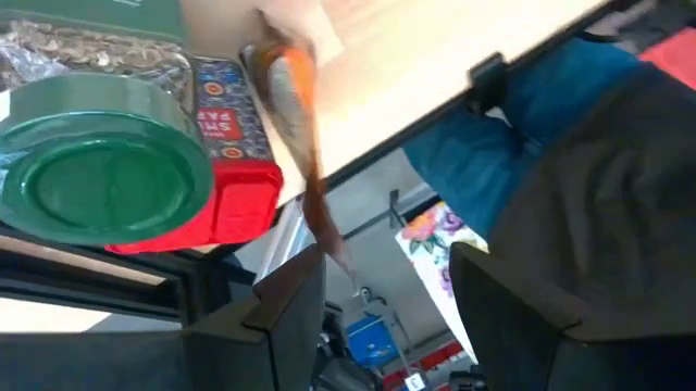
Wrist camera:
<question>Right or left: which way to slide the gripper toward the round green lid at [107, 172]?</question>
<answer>Left.</answer>
